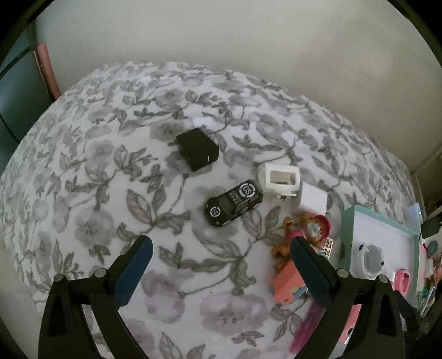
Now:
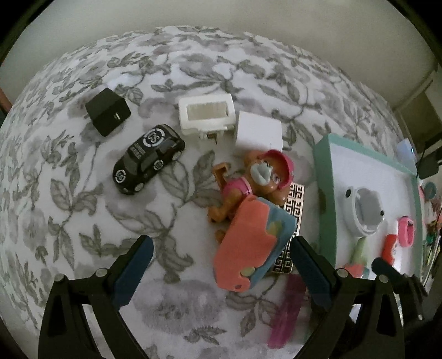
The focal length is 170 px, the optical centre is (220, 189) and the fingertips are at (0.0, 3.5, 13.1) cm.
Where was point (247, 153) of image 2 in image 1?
[304, 214]
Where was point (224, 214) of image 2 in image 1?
[288, 252]
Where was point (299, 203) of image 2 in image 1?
[329, 251]
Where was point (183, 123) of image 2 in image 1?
[267, 184]
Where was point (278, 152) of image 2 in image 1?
[324, 216]
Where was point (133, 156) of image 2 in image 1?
[231, 201]
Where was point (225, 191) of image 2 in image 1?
[288, 237]
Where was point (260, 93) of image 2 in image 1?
[312, 163]
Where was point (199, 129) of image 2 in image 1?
[277, 191]
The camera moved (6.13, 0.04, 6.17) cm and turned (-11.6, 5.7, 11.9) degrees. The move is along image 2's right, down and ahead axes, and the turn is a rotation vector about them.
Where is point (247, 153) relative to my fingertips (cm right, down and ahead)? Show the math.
Same point in image 1: (304, 214)
Lens distortion: too large to triangulate
Depth ≈ 13.6 cm
Right of the camera ≈ 2.3 cm
Down from the camera ≈ -3.0 cm
Offset = (right, down, depth) - fingertips = (2.3, -3.0, 13.6) - (0.0, 3.5, 13.1) = (2.3, -6.5, 0.5) cm
Between the fingers? no
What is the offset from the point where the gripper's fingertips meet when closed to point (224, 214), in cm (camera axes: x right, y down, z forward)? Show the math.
Same point in image 1: (288, 252)
Lens distortion: too large to triangulate
Depth ≈ 12.1 cm
Right of the camera = (x - centre x) * depth / focal length = (224 - 220) * 12.1 / 170 = 0.3 cm
Down from the camera = (y - centre y) * depth / focal length = (214 - 189) * 12.1 / 170 = 1.8 cm
Offset = (right, down, depth) - fingertips = (0.3, 1.8, 12.1) - (0.0, 3.5, 13.1) = (0.3, -1.7, -1.0) cm
Between the fingers? no
